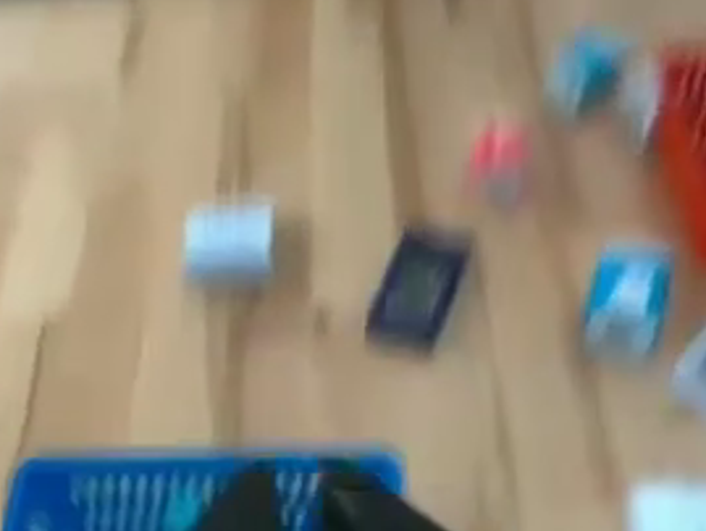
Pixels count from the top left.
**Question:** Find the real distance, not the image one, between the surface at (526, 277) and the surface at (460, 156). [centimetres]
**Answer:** 9.5cm.

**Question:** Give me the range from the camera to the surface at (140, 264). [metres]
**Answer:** 0.468m.

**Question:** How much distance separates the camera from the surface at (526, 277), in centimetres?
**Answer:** 45.5cm.

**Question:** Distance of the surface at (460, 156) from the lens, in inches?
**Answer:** 20.3in.

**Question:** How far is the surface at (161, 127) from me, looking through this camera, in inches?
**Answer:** 21.3in.

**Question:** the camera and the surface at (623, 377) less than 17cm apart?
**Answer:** No.

